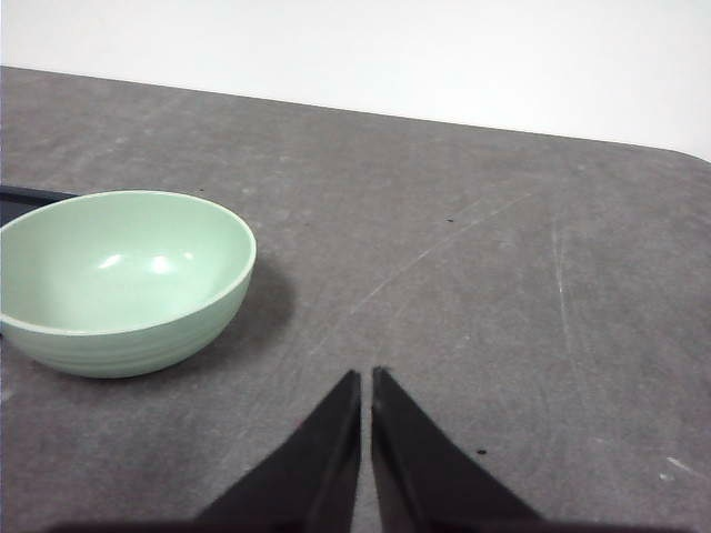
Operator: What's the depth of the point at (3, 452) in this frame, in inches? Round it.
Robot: 9 inches
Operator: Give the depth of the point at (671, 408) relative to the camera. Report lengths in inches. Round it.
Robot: 12 inches
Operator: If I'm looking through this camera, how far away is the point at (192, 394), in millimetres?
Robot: 263 millimetres
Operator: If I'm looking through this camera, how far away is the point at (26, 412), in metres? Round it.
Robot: 0.24 metres
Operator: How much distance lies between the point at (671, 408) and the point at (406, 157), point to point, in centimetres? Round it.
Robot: 38 centimetres
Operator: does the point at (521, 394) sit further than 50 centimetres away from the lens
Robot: Nope
